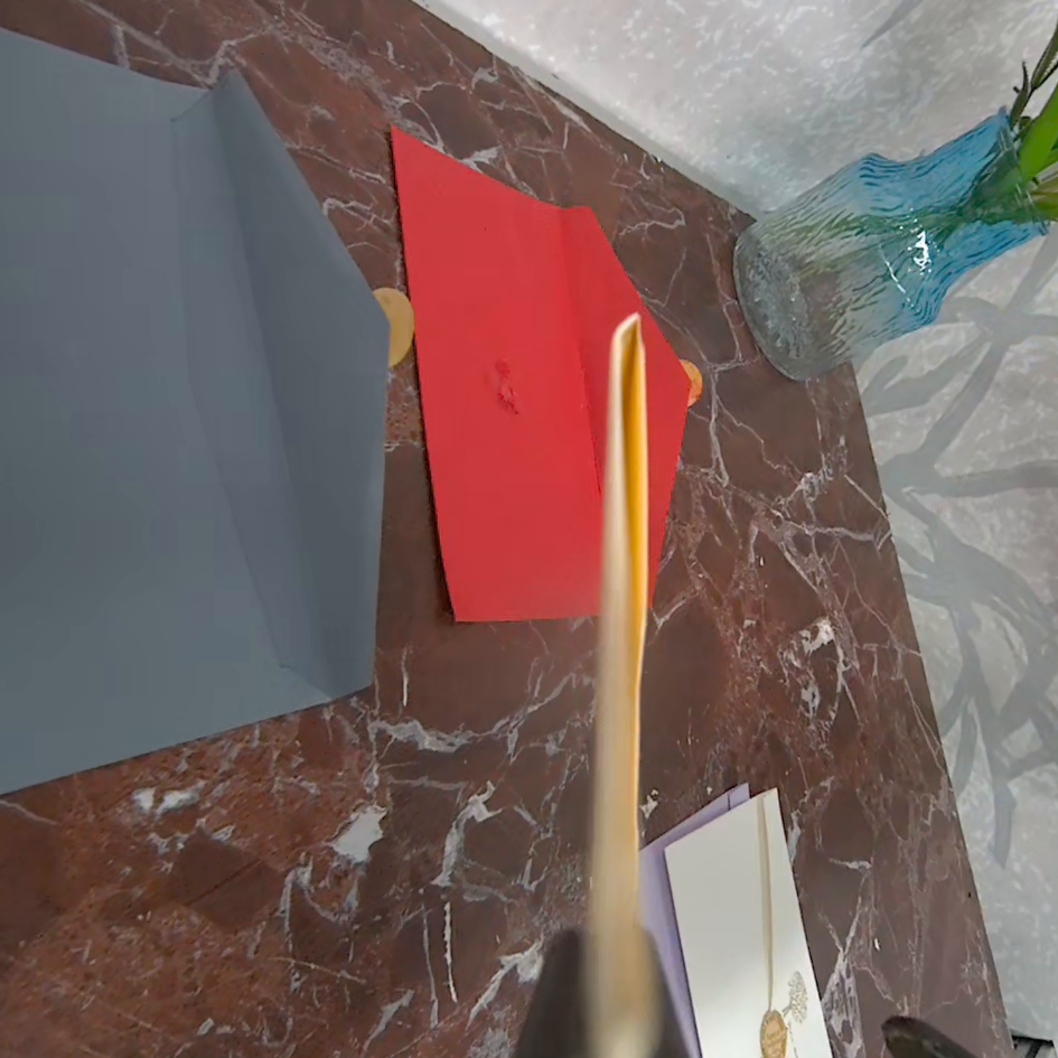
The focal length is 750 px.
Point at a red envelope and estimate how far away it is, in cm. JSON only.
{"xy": [522, 290], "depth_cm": 39.5}
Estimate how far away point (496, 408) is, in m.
0.36
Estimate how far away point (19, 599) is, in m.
0.21
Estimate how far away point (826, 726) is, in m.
0.53
